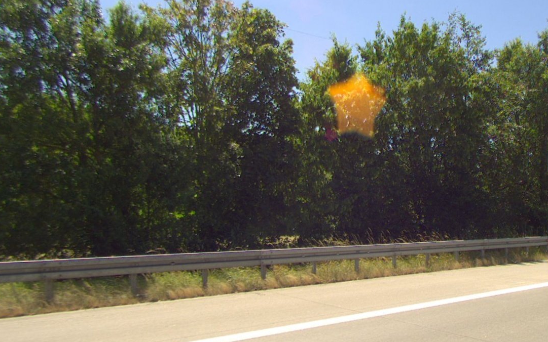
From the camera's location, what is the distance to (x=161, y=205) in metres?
14.2

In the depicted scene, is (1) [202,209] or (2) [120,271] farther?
(1) [202,209]

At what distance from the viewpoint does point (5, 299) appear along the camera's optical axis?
839 cm

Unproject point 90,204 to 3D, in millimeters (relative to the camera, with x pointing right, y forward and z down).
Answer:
(-4285, 12636, 797)

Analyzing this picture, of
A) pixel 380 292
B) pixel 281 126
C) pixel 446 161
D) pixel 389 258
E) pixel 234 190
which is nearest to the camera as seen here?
pixel 380 292

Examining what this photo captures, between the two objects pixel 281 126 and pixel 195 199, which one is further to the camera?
pixel 281 126

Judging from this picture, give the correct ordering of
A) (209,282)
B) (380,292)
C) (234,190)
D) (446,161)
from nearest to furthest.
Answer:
(380,292) < (209,282) < (234,190) < (446,161)

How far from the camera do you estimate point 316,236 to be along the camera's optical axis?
1665cm

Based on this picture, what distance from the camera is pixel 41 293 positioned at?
28.5 ft

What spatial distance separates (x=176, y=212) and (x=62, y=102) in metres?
4.08

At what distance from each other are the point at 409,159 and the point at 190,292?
1269cm

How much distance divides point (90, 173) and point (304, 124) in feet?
23.0

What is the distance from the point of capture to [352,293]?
9.04 m

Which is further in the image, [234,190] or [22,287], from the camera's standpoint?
[234,190]

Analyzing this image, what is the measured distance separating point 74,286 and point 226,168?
669cm

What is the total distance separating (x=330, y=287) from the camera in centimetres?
981

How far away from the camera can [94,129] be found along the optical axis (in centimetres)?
1303

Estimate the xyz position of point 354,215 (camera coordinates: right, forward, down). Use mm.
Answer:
(2859, 17686, 1536)

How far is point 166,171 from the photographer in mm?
13327

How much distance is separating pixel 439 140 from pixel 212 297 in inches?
543

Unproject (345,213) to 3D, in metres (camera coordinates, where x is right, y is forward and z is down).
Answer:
(2.51, 17.29, 1.43)

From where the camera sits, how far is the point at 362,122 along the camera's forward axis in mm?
20788

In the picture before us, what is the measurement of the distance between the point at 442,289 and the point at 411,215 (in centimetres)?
1048
